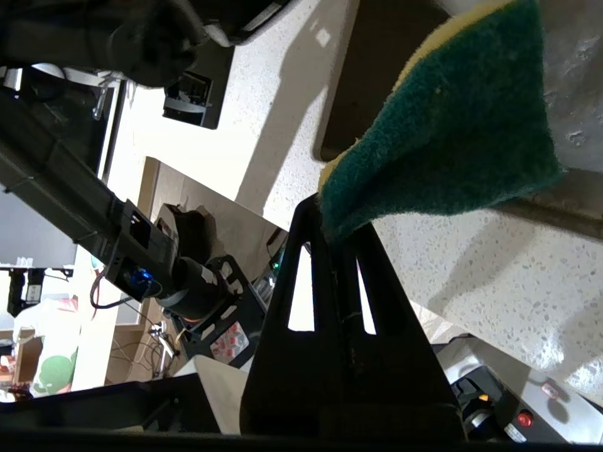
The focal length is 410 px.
Between pixel (379, 169) and pixel (138, 188), the one that lies farther from the camera is pixel (138, 188).
The distance between the camera and pixel (173, 299) comes out to 591 mm.
Out of pixel (93, 161) and pixel (438, 249), closest to the camera is pixel (438, 249).
